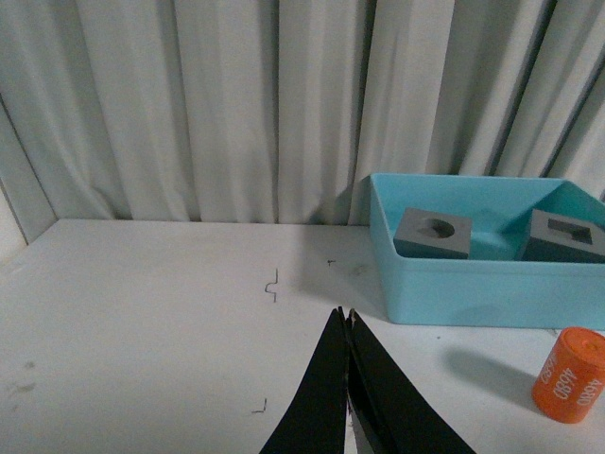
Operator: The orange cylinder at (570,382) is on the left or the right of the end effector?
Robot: right
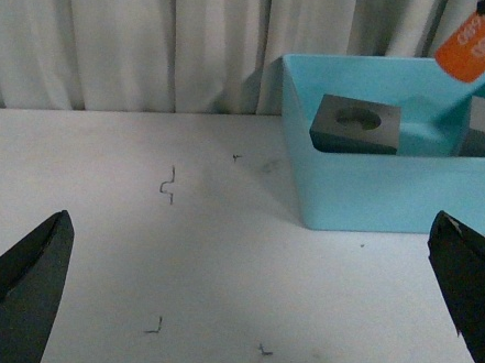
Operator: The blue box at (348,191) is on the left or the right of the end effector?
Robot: right
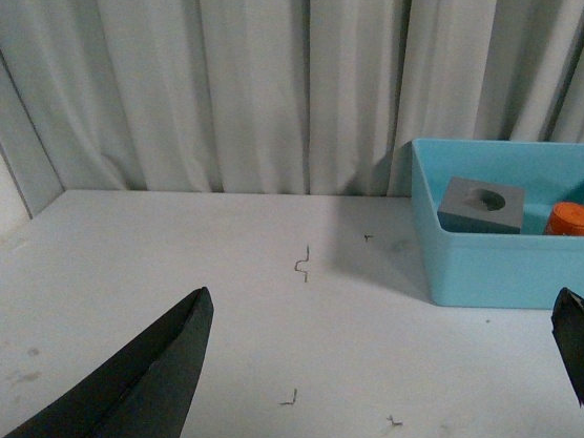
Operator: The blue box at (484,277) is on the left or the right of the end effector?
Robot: right
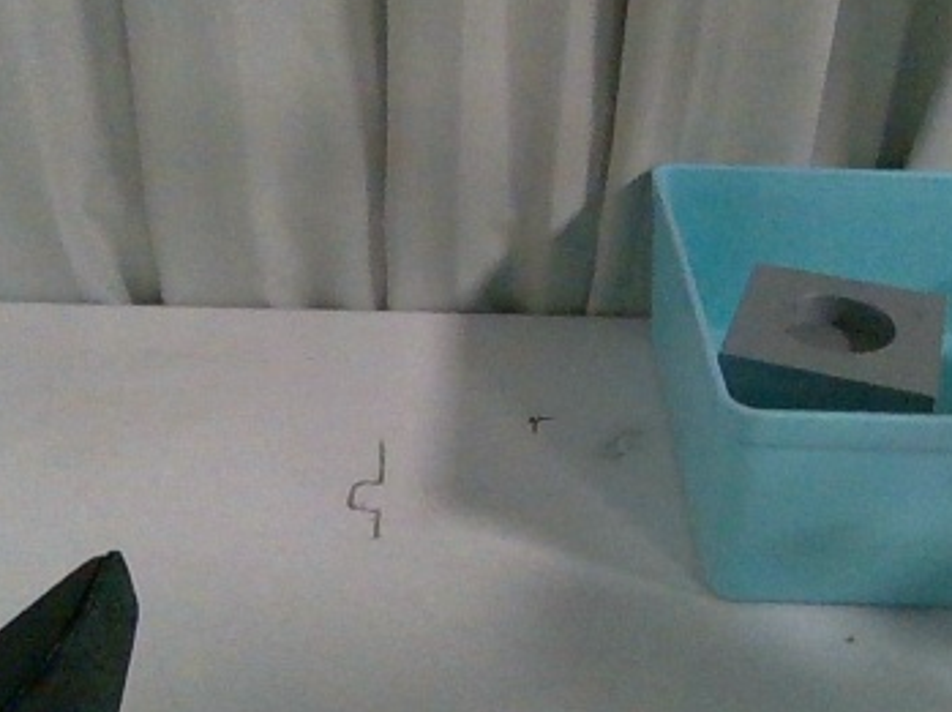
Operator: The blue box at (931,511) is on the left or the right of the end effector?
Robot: right
